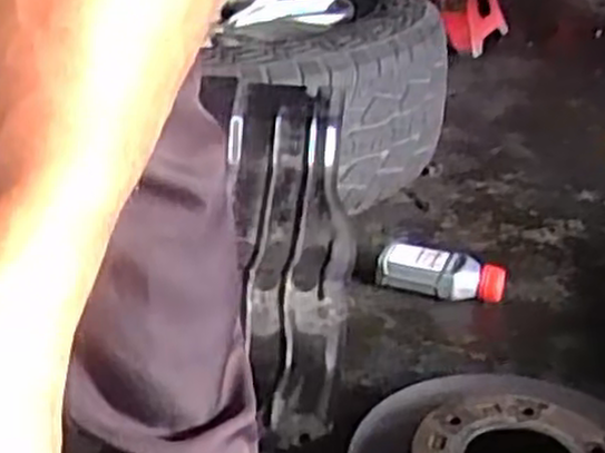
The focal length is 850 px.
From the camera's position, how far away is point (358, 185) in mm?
1227

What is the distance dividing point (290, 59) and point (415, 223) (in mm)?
317

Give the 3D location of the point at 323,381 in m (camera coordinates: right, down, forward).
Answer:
(0.021, 0.156, 0.848)

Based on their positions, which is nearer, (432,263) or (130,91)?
(130,91)

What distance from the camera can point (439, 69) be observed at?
1317 millimetres

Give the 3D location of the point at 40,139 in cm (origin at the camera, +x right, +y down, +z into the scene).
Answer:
(-9.2, -3.1, 29.4)

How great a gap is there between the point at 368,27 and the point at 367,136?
0.150 m

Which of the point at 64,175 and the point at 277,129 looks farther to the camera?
the point at 277,129

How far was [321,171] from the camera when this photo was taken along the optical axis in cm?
102.3

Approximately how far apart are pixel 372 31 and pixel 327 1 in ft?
1.076

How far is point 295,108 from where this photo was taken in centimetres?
105.6

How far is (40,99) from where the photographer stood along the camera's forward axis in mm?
302

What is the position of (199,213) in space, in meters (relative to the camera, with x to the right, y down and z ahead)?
(-0.062, -0.008, 0.510)

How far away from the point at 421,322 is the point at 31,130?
0.769 metres

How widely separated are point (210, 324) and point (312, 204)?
1.567 ft

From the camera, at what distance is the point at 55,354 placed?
0.285 meters

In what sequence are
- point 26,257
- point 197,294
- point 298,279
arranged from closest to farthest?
point 26,257, point 197,294, point 298,279

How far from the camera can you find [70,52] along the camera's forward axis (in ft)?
1.018

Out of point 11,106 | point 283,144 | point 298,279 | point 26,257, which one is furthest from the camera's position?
point 283,144

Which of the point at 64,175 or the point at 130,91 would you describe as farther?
the point at 130,91

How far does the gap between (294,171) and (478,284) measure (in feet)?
0.861

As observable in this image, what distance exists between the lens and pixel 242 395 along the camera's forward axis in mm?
592

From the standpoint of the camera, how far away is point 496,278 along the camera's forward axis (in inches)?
41.67
